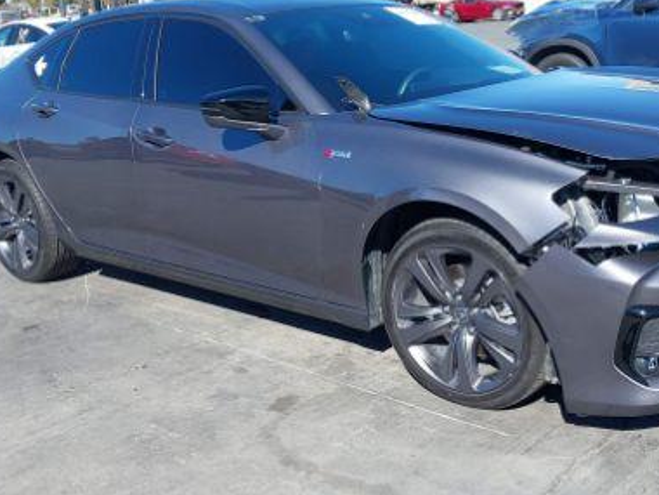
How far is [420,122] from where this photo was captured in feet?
12.4

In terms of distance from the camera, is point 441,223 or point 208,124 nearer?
point 441,223

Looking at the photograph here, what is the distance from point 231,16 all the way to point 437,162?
1.54 meters

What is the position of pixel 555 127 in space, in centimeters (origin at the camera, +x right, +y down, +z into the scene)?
(83, -44, 346)

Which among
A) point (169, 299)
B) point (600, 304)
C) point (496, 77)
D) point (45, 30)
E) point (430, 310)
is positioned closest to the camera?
point (600, 304)

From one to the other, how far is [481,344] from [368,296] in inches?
22.2

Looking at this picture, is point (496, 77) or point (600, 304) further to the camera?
point (496, 77)

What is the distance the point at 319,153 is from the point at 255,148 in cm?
38

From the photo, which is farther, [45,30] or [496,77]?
[45,30]

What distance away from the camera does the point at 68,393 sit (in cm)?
429

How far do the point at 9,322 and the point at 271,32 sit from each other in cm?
225

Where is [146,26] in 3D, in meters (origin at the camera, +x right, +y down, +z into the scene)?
(-0.95, -1.15, 4.98)

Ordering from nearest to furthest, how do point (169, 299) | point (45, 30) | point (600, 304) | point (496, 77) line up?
point (600, 304) < point (496, 77) < point (169, 299) < point (45, 30)

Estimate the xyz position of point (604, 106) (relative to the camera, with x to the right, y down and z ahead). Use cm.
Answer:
(110, -56, 374)

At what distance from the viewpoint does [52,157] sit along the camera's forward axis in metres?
5.39

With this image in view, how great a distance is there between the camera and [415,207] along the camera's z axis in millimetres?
3749

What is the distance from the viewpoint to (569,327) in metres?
3.24

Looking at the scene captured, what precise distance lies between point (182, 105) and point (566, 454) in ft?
8.13

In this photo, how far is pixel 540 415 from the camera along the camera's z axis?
145 inches

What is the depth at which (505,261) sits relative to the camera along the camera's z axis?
340 centimetres

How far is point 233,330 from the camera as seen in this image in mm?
4882

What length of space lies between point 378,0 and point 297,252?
1727 mm

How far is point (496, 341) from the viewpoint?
3.56 meters
